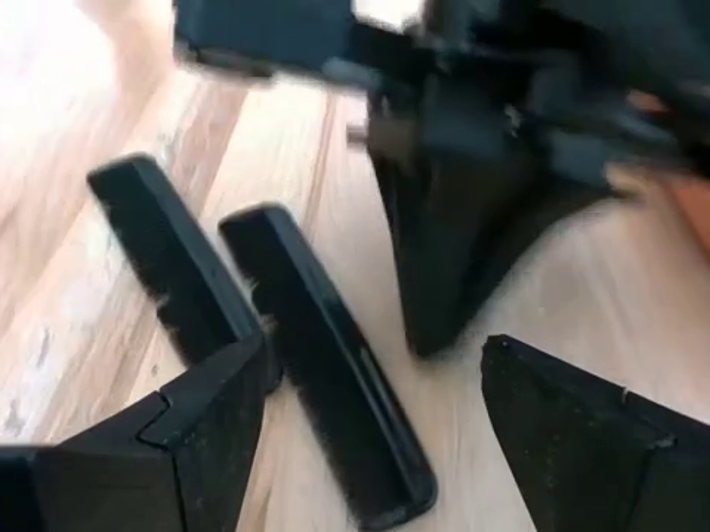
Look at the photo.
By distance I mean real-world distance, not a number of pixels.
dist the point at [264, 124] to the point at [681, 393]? 0.199 m
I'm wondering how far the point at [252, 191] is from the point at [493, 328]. 0.109 m
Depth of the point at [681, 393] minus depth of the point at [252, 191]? -0.031 m
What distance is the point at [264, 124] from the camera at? 0.229 m
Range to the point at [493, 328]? 0.173 m
